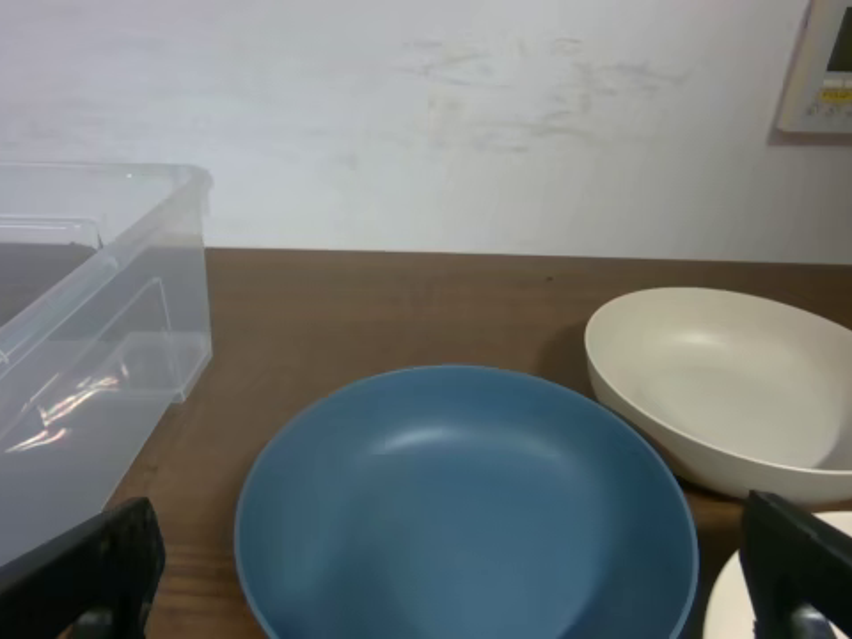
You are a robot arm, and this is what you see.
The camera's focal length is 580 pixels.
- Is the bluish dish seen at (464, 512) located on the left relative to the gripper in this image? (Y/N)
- N
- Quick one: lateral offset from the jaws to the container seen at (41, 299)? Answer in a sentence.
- The lateral move that lines the hand up with the container seen at (41, 299) is 6.4 inches left.
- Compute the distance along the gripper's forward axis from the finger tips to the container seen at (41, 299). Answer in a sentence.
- The axial distance from the jaws to the container seen at (41, 299) is 5.6 inches.
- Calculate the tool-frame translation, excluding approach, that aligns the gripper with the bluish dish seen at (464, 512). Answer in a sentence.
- To center the bluish dish seen at (464, 512) on the tool axis, the gripper moves 0.5 inches right and 6.1 inches down.
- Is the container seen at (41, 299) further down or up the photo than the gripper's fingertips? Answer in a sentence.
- The container seen at (41, 299) is further up in the photo.
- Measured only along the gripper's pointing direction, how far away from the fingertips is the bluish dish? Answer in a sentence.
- The remaining forward travel before the fingers are even with the bluish dish is 6.7 inches.
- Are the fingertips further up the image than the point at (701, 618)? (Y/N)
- Y.
